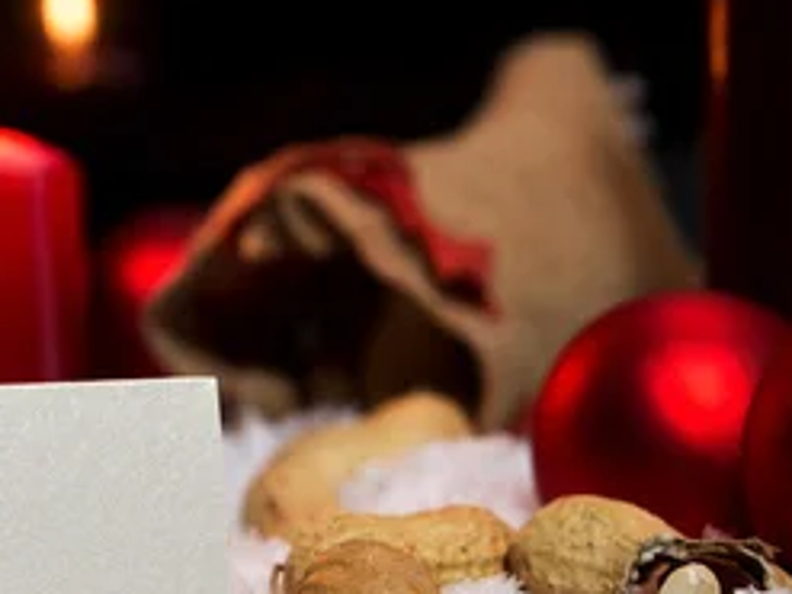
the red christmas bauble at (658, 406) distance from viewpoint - 652 mm
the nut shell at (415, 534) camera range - 630 mm
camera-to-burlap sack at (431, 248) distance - 773 mm
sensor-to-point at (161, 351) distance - 786 mm
